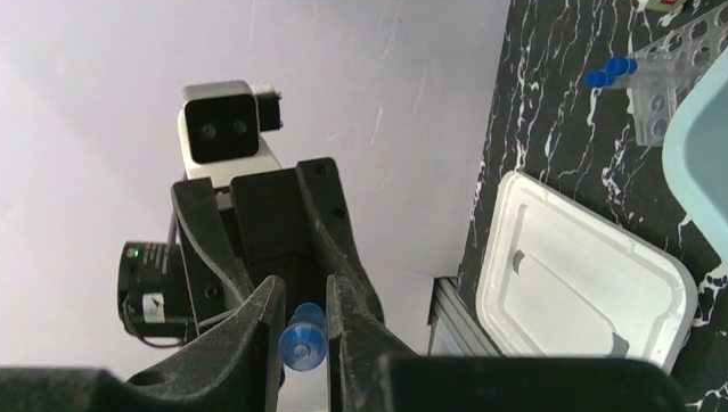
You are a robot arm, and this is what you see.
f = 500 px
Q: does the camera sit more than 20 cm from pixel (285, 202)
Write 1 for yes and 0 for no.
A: 1
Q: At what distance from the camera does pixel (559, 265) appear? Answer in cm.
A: 54.1 cm
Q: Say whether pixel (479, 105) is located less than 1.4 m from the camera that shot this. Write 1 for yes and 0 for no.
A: 1
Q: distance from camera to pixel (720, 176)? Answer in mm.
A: 227 mm
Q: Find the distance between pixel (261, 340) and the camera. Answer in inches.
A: 4.1 in
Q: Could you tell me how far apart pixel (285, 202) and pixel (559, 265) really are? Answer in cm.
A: 37.3 cm
